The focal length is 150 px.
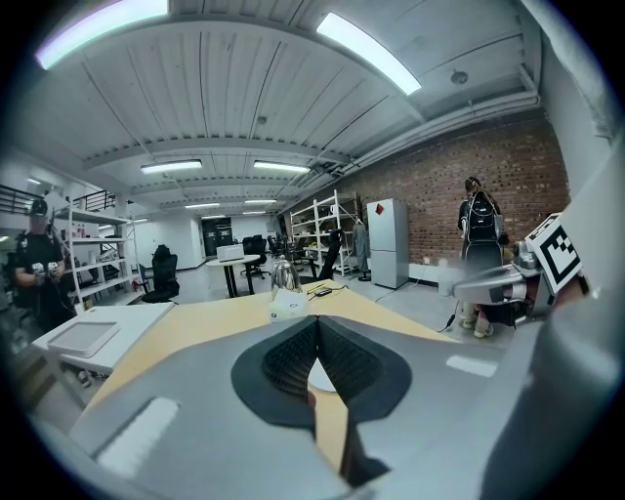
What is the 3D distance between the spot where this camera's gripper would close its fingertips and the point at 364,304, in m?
0.589

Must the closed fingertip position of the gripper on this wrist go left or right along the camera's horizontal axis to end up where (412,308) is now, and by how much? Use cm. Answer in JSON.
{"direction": "right", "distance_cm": 131.6}

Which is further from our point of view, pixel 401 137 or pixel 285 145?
pixel 285 145

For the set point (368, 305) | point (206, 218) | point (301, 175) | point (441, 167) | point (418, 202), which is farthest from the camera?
point (206, 218)

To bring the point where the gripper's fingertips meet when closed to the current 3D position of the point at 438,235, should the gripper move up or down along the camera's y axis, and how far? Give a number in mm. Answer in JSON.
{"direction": "up", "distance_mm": 229}

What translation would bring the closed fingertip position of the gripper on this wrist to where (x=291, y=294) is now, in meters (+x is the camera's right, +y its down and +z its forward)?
(-0.104, 0.146, 0.479)

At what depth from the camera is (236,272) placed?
14.683 feet

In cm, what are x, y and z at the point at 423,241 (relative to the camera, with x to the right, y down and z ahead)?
(193.5, -8.2, 229.0)

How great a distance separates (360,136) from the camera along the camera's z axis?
7.937 feet

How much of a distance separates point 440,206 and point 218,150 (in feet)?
13.529

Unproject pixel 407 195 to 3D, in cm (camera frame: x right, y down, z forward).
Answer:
(172.9, -94.3, 241.0)

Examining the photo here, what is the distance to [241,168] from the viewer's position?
3.223m

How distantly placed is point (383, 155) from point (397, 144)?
444 mm

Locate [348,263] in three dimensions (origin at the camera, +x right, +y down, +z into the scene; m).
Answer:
(0.812, 0.411, 3.523)

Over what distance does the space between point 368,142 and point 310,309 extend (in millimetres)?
3361

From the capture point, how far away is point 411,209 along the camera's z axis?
2.393 metres

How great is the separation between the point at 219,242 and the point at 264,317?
563.7cm

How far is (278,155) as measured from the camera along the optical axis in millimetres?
2937

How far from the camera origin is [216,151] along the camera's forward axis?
2.290m

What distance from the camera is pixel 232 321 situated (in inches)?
21.11

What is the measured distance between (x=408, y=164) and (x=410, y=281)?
2.234m

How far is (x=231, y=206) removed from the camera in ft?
16.271

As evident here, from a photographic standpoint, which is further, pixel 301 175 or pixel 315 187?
pixel 315 187

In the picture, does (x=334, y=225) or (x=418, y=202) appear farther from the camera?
(x=334, y=225)

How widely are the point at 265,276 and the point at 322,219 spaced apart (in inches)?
87.00

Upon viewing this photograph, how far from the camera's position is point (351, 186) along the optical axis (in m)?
3.590

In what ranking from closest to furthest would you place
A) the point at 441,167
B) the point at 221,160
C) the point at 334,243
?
the point at 334,243
the point at 441,167
the point at 221,160
